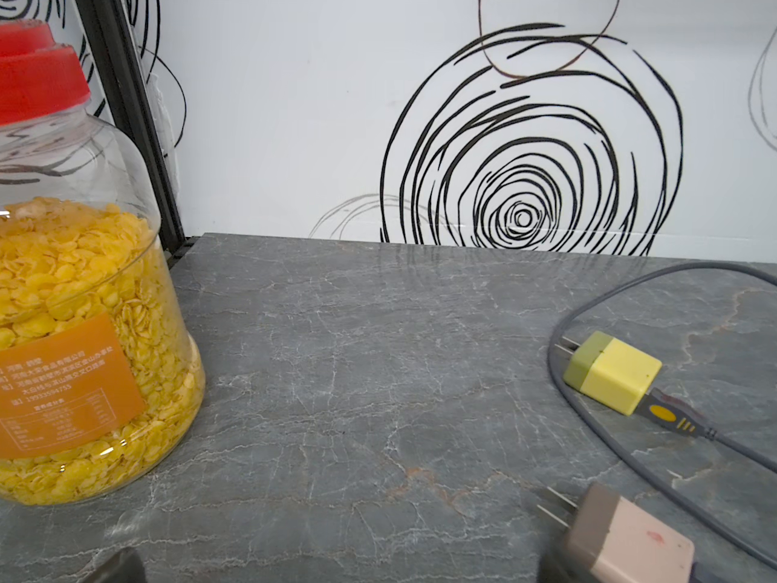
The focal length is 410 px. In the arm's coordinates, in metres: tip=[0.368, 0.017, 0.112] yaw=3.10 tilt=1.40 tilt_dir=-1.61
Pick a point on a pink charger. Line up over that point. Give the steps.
Pink charger: at (629, 552)
Spot straight below the gripper: below the image
Offset right in the image ≈ 0.124 m
Offset up in the image ≈ 0.042 m
Image right, in the arm's axes = (cos(yaw), sin(yaw)) = (cos(3.10), sin(3.10)) = (-0.999, 0.042)
Image up, in the arm's axes = (-sin(yaw), cos(yaw)) = (-0.042, -0.999)
Move = offset right × image right + offset up × image up = 0.124 × (-0.999, 0.042) + 0.042 × (-0.042, -0.999) = (-0.126, -0.037) m
Goal = tip + move = (0.368, 0.017) + (-0.126, -0.037) = (0.242, -0.020) m
Distance to move = √((-0.126)² + (-0.037)²) = 0.131 m
Already lined up (within 0.02 m)? 0.131 ≥ 0.02, so no
